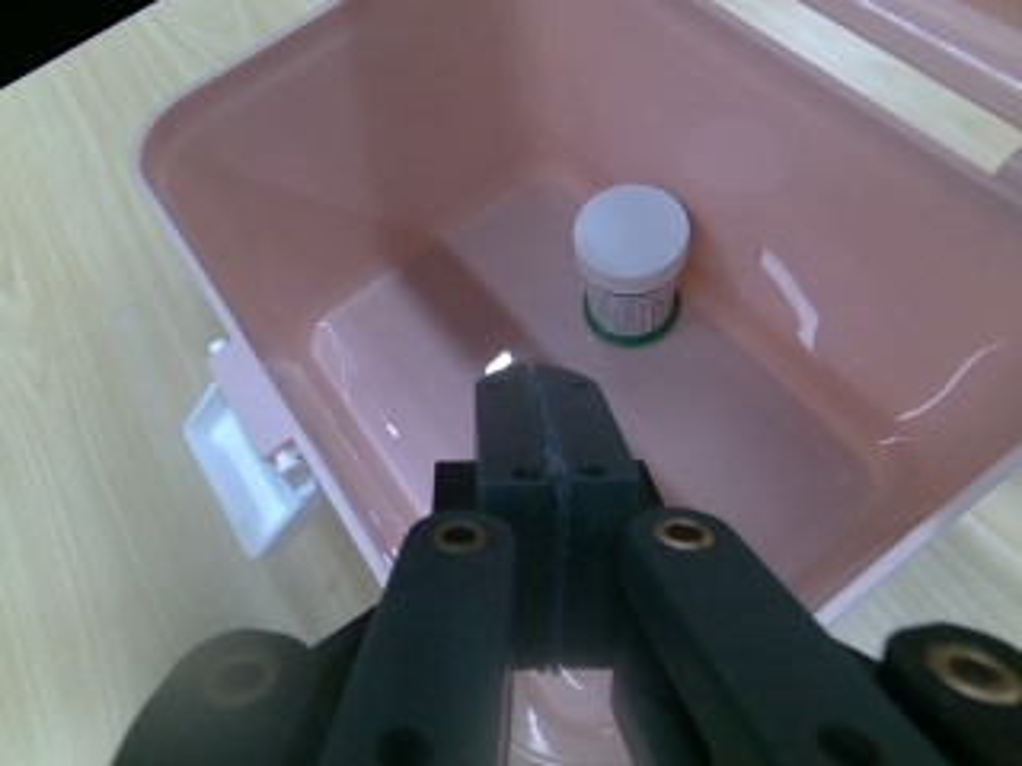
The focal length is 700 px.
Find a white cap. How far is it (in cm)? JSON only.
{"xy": [630, 218], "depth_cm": 24.5}
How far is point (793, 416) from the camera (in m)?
0.257
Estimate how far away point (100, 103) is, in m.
0.421
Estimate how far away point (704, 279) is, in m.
0.278
